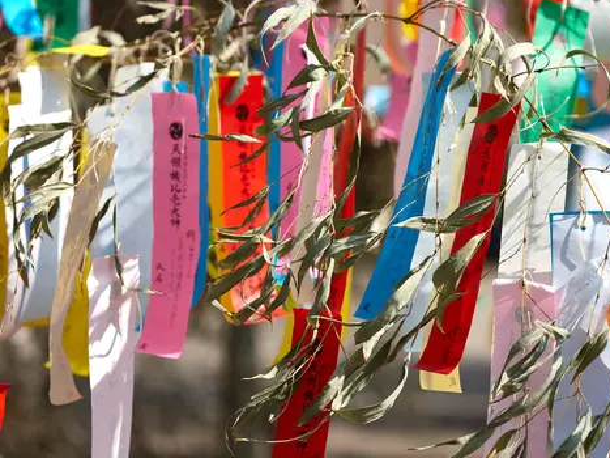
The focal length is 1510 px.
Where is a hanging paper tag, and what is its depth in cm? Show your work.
Location: (472, 276)
Opposite edges: (443, 373), (498, 96)
Span in the image = sqrt((498 - 443)^2 + (373 - 96)^2) = 282 px
Actual span: about 28.1 cm
Depth = focal length * actual span / span in the image = 1510 * 28.1 / 282 = 150.5 cm
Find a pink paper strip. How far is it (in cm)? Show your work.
Location: (173, 224)
Opposite edges: (167, 357), (178, 93)
Span in the image = sqrt((178 - 167)^2 + (357 - 93)^2) = 264 px
Actual span: about 29.5 cm
Depth = focal length * actual span / span in the image = 1510 * 29.5 / 264 = 168.7 cm
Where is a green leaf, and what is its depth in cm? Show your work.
Location: (395, 302)
Opposite edges: (359, 343), (433, 255)
Span in the image = sqrt((433 - 359)^2 + (343 - 255)^2) = 115 px
Actual span: about 10.0 cm
Depth = focal length * actual span / span in the image = 1510 * 10.0 / 115 = 131.3 cm
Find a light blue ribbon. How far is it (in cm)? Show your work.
Location: (409, 198)
Opposite edges: (375, 316), (451, 51)
Span in the image = sqrt((451 - 375)^2 + (316 - 51)^2) = 276 px
Actual span: about 28.2 cm
Depth = focal length * actual span / span in the image = 1510 * 28.2 / 276 = 154.3 cm
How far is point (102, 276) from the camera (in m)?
1.655
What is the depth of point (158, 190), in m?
1.693
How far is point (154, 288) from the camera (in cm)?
168.8
